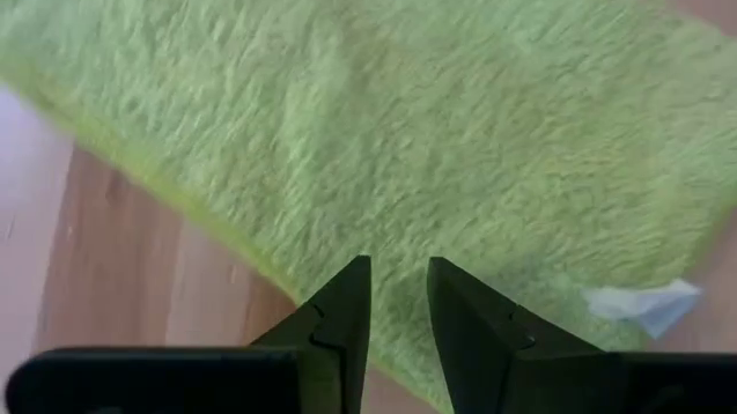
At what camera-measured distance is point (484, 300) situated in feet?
0.252

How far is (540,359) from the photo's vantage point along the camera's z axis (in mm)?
53

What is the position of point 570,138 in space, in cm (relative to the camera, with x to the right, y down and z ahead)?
(6.8, -2.3, 12.5)

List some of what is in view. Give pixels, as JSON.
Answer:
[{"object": "white tag", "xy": [641, 302]}]

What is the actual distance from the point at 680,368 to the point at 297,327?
0.168ft

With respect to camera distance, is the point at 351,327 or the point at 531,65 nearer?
the point at 351,327

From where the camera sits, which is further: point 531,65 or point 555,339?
point 531,65

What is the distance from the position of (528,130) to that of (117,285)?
14.1 centimetres

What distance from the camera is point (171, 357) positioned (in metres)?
0.034

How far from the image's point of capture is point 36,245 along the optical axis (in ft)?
0.385

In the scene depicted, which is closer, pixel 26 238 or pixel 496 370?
pixel 496 370

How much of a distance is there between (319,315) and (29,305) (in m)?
0.106

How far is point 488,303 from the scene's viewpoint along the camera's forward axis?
0.248 ft

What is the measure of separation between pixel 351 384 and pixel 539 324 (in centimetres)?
3.6

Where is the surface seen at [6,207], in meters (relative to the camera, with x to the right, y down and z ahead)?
(-0.114, 0.000, 0.118)

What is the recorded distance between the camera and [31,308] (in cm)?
11.4

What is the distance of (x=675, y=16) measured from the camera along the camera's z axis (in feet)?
0.417

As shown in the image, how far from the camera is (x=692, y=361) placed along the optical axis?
0.116ft
